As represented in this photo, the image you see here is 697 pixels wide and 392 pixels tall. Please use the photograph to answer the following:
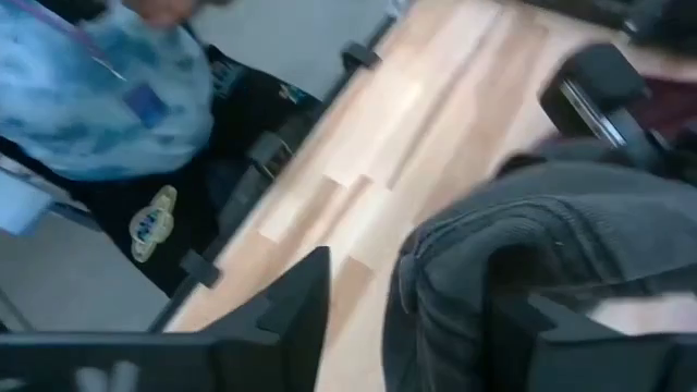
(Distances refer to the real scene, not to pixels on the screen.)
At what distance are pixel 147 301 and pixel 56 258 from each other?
484 millimetres

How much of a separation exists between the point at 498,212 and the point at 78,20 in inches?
28.33

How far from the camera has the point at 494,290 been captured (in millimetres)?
75

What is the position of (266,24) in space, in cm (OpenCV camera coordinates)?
(-41.6, -86.5, 175.8)

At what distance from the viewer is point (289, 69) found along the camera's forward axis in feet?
5.330

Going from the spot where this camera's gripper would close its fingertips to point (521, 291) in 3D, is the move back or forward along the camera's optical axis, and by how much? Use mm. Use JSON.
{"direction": "back", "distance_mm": 33}

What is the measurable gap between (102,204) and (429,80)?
74.9 cm

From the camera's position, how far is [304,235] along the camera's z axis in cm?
44.8

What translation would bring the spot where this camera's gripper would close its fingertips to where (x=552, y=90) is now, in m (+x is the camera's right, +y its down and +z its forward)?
(0.113, -0.084, 0.105)

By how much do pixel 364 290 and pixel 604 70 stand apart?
1.014 ft

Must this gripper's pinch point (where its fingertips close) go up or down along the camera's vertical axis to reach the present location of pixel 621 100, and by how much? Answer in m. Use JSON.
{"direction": "up", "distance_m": 0.071}

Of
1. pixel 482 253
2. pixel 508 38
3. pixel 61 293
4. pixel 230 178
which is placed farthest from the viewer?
pixel 61 293

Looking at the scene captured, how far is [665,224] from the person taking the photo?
90mm

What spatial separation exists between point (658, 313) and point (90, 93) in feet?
2.787

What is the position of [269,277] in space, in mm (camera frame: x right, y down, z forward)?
(-98, 97, 434)

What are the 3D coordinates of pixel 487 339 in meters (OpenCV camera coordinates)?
(0.029, 0.030, 0.075)

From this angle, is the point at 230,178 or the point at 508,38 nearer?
the point at 508,38

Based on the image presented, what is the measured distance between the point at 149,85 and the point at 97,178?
0.251 meters

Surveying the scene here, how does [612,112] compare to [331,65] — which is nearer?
[612,112]

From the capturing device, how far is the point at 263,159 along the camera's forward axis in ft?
1.440

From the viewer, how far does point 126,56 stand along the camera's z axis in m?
0.612

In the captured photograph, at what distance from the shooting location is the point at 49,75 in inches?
22.18

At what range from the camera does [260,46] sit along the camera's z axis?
170.5cm

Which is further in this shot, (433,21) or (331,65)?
(331,65)

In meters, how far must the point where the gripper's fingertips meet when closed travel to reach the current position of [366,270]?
0.319

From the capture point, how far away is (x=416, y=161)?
0.466 m

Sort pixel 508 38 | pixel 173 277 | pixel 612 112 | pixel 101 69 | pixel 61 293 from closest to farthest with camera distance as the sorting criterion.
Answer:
pixel 612 112 < pixel 508 38 < pixel 101 69 < pixel 173 277 < pixel 61 293
